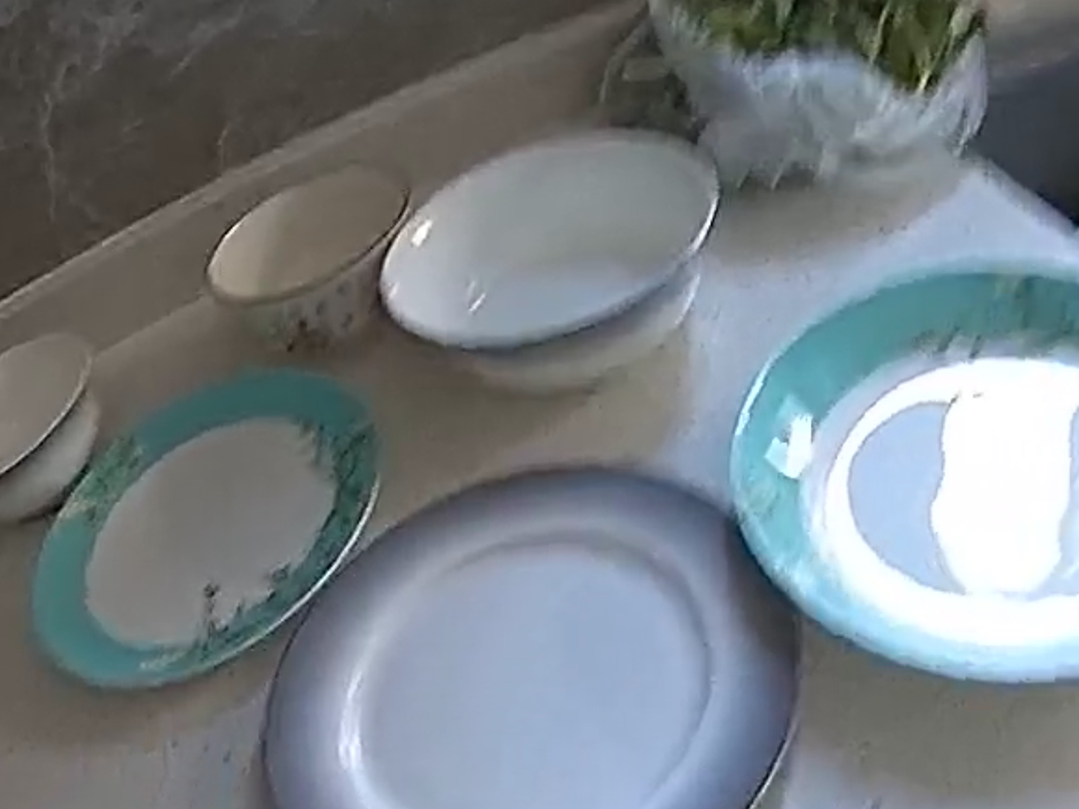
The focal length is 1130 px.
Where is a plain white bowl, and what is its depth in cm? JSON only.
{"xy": [560, 235], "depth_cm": 56.8}
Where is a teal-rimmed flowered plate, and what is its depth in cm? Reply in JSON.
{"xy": [229, 503], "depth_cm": 52.0}
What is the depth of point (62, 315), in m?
0.619
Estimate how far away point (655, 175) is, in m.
0.542
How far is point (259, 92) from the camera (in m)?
0.593
